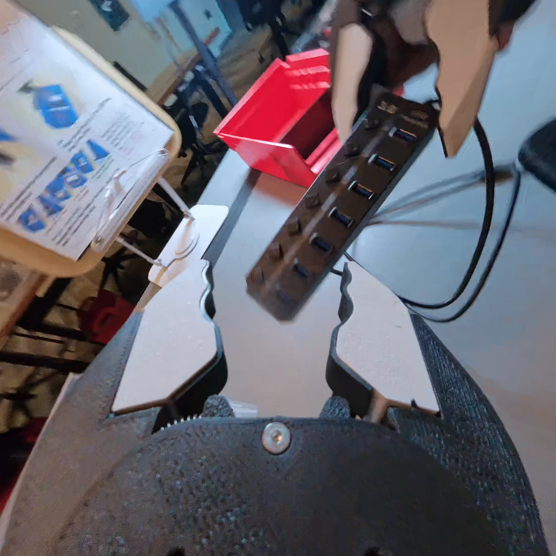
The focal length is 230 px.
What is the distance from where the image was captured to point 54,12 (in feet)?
10.106

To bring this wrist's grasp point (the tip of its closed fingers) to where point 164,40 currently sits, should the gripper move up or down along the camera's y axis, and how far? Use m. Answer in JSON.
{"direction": "up", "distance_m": 4.128}

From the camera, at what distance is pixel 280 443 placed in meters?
0.052

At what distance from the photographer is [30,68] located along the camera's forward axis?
34.2 centimetres

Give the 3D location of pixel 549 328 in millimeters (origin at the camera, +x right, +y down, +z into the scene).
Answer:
(224, 42, 192)

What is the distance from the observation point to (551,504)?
155 mm

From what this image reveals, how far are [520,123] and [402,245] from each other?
0.204 metres

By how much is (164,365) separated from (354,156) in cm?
16.7

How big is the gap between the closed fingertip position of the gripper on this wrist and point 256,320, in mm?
220

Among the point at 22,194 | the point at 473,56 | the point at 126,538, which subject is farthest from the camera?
the point at 22,194

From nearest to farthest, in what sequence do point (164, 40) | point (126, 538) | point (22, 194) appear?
point (126, 538)
point (22, 194)
point (164, 40)

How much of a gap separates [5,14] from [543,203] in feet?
2.373

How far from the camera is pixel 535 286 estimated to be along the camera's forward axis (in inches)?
8.21

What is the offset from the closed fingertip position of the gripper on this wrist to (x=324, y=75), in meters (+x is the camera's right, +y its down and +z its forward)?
(0.090, -0.378, 0.301)

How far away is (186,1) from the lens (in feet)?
13.774

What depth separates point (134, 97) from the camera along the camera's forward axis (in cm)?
40.8

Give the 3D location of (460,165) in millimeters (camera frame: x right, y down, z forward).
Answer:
(233, -144, 298)

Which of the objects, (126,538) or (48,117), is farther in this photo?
(48,117)

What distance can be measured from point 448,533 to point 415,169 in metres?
0.387

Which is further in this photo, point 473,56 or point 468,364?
point 468,364

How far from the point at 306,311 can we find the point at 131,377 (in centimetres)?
26.2

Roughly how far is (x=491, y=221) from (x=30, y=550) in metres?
0.356

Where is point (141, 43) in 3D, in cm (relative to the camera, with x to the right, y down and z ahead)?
(-225.1, -387.5, 384.6)

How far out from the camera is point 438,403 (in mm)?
60

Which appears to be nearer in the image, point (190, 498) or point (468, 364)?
point (190, 498)

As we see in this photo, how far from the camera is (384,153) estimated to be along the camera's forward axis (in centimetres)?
15.4

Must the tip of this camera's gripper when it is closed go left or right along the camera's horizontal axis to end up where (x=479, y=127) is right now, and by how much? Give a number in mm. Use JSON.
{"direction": "right", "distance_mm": 170}
